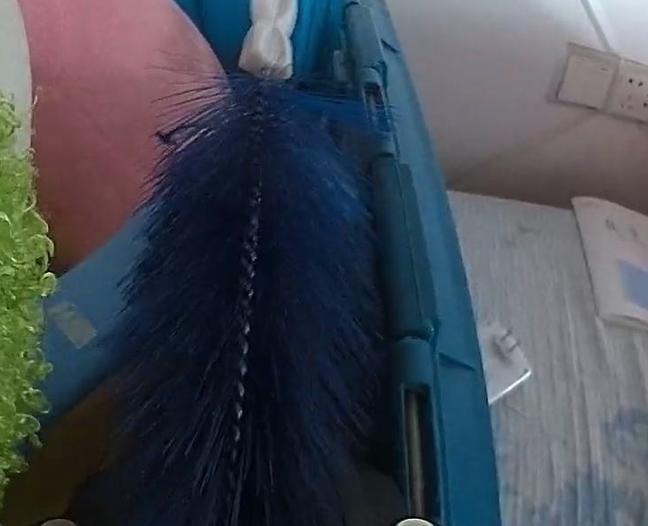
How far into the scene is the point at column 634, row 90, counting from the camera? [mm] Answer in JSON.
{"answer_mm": 615}
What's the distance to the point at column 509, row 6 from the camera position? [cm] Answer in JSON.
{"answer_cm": 55.5}
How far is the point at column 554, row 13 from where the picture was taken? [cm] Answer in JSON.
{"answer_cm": 55.7}
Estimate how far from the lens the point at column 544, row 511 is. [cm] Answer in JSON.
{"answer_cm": 40.4}
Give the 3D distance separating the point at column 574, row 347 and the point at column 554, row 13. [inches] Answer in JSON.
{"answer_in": 14.7}
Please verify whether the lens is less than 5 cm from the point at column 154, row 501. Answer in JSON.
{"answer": false}
